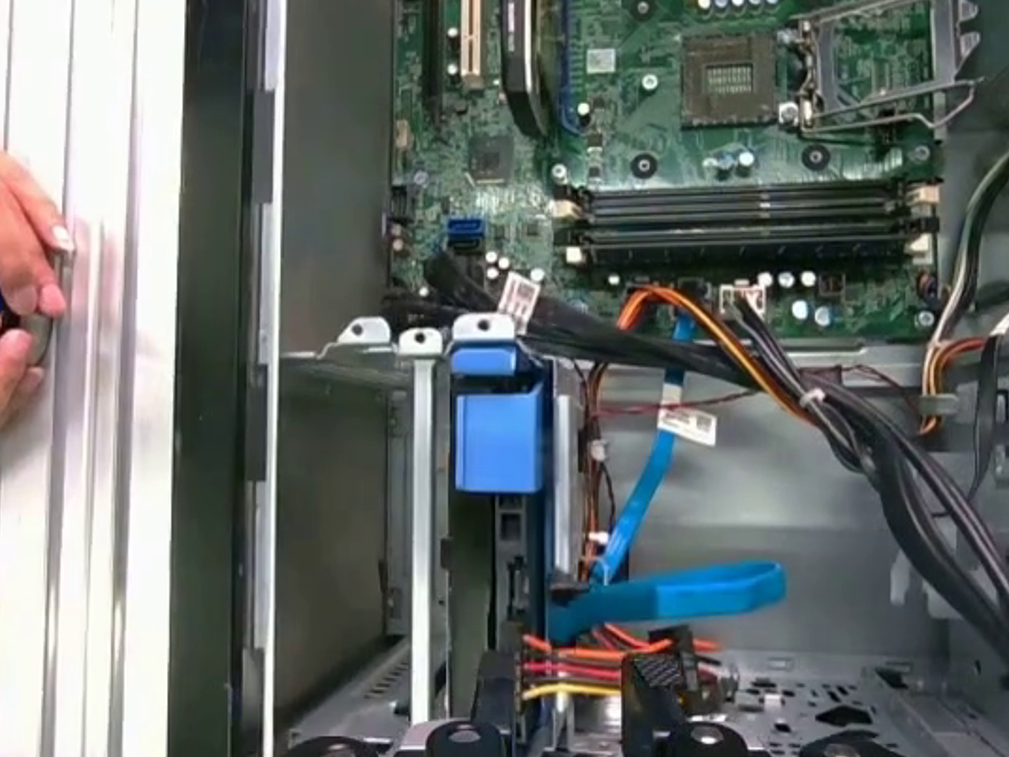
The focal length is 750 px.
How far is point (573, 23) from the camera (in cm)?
35.7
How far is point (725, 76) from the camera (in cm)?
34.1
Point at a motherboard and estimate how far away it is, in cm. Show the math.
Location: (614, 125)
Edge pixels: (394, 130), (936, 141)
Span in pixels = √((936 - 394)² + (141 - 130)²) = 542 px
True span ≈ 24.8 cm
Depth = focal length · true span / span in pixels = 750 · 24.8 / 542 = 34.3 cm
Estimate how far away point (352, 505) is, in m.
0.322
